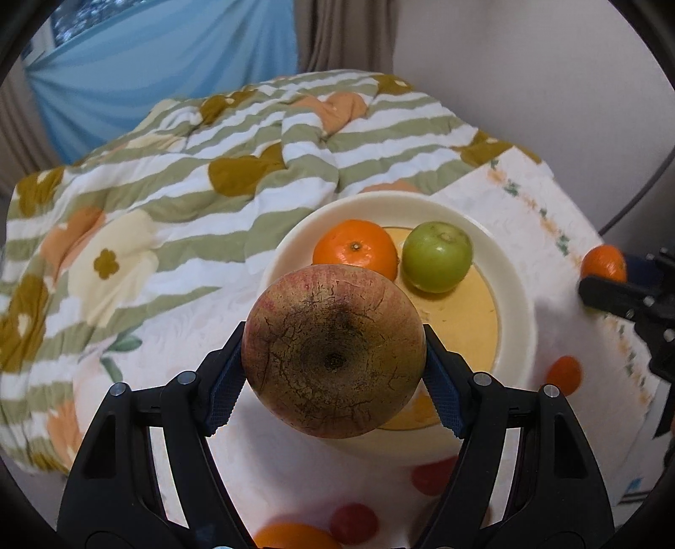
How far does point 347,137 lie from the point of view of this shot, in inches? 24.9 in
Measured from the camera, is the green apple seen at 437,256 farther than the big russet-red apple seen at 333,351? Yes
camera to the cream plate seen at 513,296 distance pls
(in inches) 6.6 in
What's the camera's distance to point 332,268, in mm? 90 mm
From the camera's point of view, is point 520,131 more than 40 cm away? Yes
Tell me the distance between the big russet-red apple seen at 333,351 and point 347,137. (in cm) 65.5 cm
